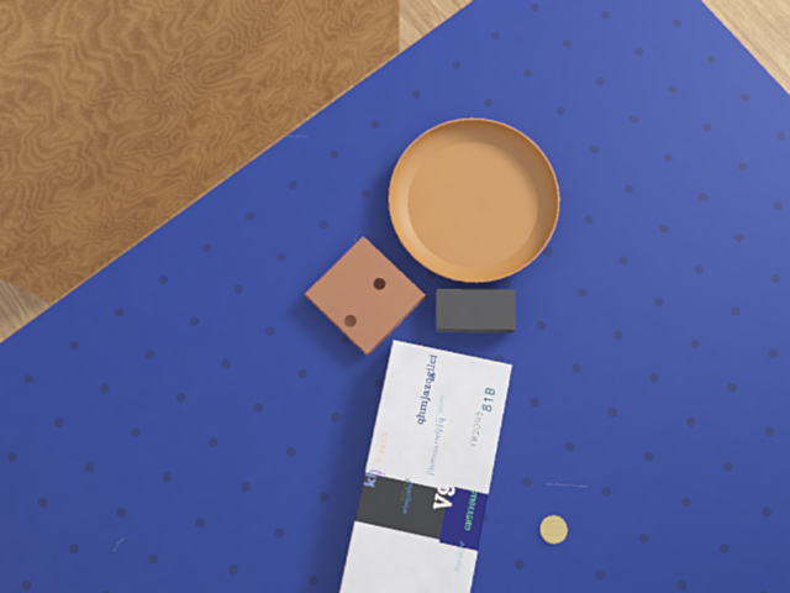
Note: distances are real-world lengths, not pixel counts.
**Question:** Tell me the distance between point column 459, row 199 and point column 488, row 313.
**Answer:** 10.9 cm

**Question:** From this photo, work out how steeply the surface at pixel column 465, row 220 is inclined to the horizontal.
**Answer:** 0°

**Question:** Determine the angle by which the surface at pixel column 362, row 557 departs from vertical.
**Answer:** 90°

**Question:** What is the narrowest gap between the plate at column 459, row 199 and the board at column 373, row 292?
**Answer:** 1.7 cm

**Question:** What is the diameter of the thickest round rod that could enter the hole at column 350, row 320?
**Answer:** 1.1 cm

